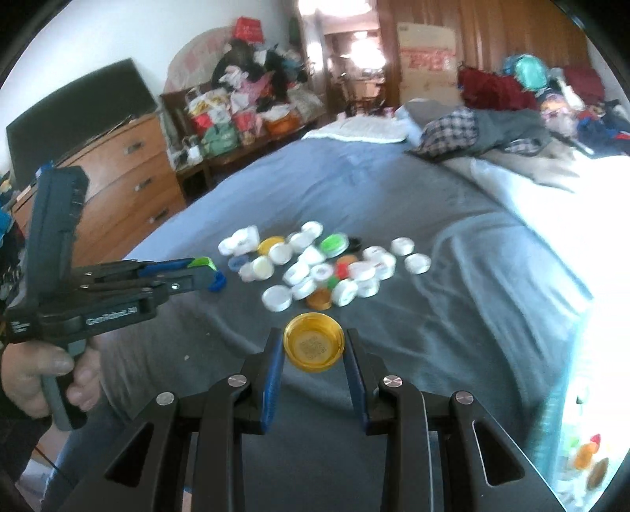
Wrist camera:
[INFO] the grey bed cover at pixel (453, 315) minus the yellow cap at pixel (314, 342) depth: 14.0 centimetres
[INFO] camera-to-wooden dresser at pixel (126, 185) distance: 78.3 centimetres
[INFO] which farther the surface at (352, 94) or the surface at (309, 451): the surface at (352, 94)
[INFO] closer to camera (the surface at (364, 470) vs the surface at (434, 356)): the surface at (364, 470)
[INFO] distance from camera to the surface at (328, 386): 20.6 centimetres
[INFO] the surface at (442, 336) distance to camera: 23.3 centimetres
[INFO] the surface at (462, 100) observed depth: 97.3 centimetres
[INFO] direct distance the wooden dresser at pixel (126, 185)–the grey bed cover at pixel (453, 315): 118.8 centimetres
